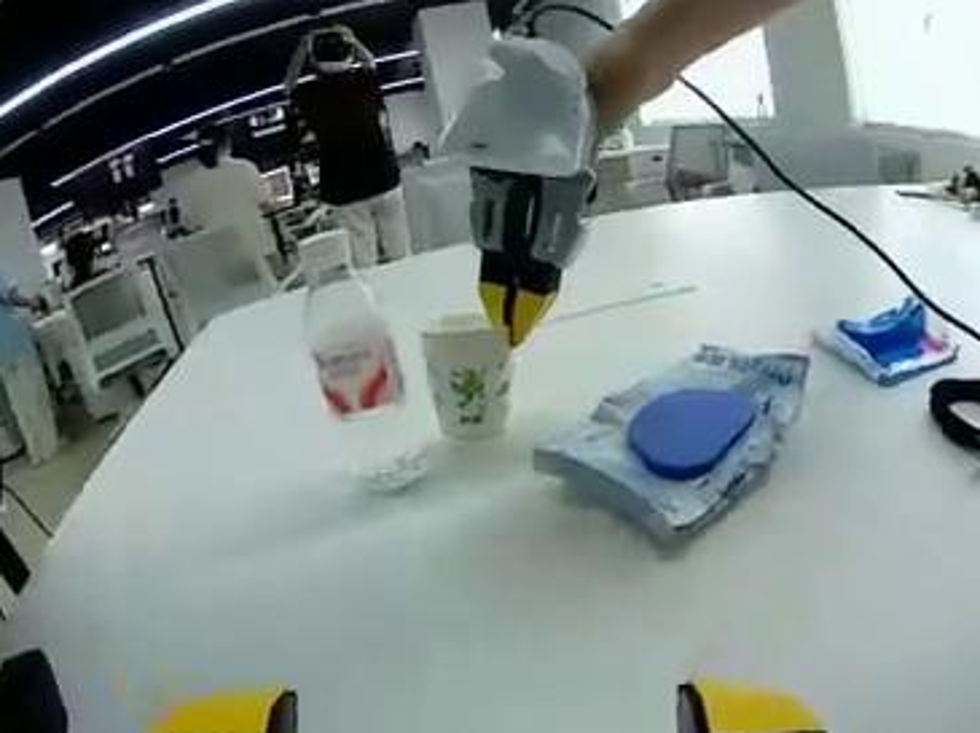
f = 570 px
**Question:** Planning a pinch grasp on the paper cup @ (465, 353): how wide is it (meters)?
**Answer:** Approx. 0.058 meters.

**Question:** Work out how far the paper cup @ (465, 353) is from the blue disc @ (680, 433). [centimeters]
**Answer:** Approx. 15.3 centimeters.

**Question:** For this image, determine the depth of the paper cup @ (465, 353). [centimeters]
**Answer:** Approx. 37.9 centimeters.

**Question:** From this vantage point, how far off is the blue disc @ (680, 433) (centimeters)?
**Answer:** Approx. 35.6 centimeters.

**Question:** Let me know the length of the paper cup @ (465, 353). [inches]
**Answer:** Approx. 3.5 inches.

